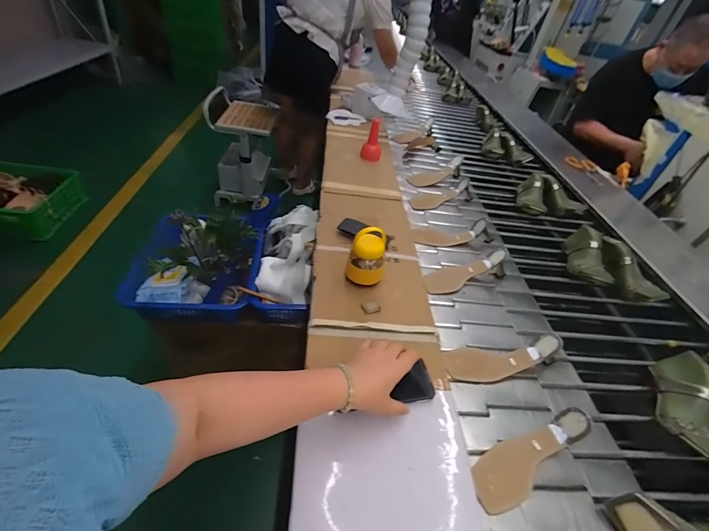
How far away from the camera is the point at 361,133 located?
132.2 centimetres

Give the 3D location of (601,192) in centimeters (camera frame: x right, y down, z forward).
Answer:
(98.6, -29.2, 135.6)

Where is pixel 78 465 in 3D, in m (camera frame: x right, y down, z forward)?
(-0.156, 0.113, 0.199)

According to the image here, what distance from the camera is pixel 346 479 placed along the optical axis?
458 mm

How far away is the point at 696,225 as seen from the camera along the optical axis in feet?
3.74

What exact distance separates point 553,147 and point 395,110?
1.01 metres

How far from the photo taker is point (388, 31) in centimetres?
184.8

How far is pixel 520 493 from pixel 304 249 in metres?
0.70

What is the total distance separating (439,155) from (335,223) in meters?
0.73

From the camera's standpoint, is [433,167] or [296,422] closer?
[296,422]

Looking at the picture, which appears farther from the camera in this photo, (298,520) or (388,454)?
(388,454)

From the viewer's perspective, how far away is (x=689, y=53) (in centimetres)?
133.1

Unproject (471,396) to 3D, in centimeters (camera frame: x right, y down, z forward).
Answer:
(21.3, 23.8, 62.1)

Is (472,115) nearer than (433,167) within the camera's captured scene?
No

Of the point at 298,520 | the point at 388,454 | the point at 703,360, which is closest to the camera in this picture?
the point at 298,520

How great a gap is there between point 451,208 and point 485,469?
0.78 metres

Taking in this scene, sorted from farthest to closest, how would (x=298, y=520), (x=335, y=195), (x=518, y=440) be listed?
(x=335, y=195)
(x=518, y=440)
(x=298, y=520)

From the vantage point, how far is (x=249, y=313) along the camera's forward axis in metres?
0.88

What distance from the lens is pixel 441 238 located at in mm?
980

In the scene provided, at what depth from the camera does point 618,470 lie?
562mm

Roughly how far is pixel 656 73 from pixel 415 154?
1102mm

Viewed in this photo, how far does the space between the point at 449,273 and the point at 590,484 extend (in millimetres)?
475

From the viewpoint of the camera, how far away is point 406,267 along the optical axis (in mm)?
811
